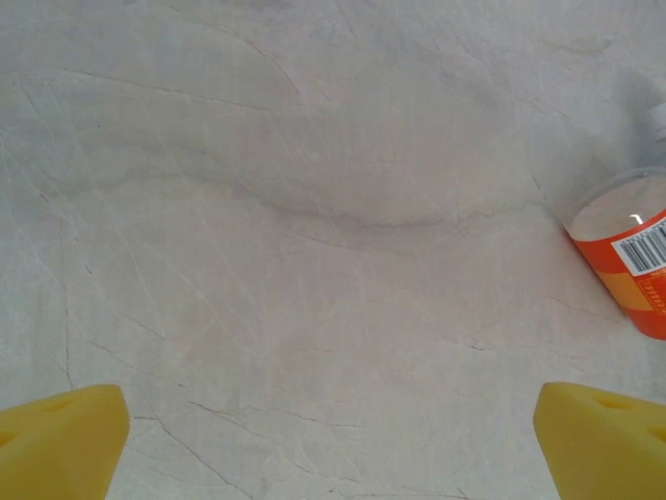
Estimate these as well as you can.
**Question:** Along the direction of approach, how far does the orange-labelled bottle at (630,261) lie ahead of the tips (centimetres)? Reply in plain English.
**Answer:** The approach depth from the fingertips to the orange-labelled bottle at (630,261) is about 12.6 centimetres.

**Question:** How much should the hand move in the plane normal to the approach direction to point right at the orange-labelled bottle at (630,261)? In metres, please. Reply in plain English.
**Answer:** The sideways and vertical offset from the gripper's axis to the orange-labelled bottle at (630,261) is 0.164 metres right and 0.029 metres down.

